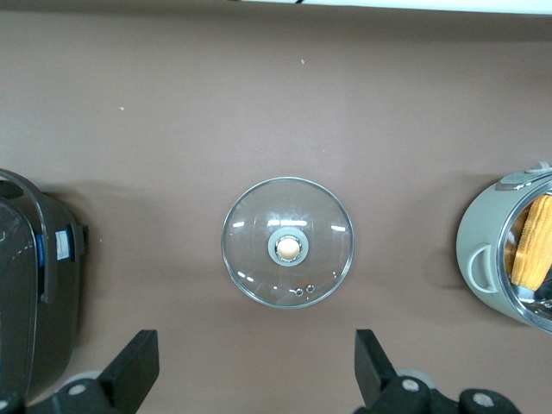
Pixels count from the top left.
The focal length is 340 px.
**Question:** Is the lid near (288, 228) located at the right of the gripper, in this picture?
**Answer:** Yes.

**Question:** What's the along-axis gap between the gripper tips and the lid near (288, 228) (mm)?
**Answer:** Something like 426 mm.

